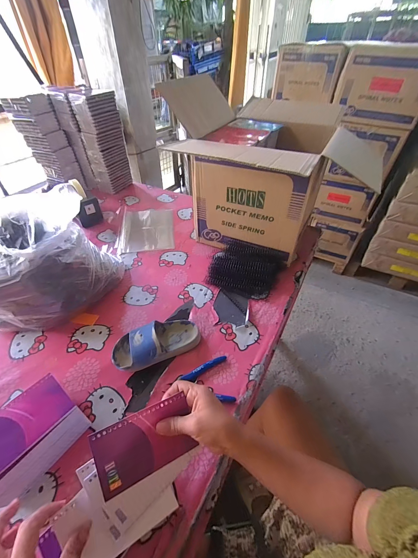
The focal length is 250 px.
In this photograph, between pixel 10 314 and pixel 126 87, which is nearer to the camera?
pixel 10 314

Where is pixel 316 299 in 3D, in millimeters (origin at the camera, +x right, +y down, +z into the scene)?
(753, 151, 1765)

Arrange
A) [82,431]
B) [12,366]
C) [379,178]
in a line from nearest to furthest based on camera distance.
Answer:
[82,431]
[12,366]
[379,178]

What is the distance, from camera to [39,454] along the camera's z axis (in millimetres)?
339

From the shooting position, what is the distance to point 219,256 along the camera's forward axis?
0.693 meters

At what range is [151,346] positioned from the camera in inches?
18.55

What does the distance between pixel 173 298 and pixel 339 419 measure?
3.654ft

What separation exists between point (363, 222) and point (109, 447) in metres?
1.942

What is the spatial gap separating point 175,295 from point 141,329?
0.517 ft

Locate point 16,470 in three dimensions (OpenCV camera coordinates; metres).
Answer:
(-0.253, 0.251, 0.314)

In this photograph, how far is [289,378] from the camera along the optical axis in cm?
134.9

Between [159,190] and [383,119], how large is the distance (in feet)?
4.105

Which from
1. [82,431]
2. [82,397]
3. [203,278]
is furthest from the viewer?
[203,278]

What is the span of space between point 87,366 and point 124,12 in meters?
2.020

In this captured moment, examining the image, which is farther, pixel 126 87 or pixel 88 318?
pixel 126 87

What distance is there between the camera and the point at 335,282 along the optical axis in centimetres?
190.4

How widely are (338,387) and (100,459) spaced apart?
4.522 ft

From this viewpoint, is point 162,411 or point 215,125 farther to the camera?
point 215,125

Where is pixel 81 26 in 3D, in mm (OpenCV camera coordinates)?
(-784, -1542, 1544)

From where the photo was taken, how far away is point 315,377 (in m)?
1.370

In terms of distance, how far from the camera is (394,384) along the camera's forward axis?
1.328m

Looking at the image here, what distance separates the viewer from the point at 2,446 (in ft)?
1.026

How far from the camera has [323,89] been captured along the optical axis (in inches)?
54.96
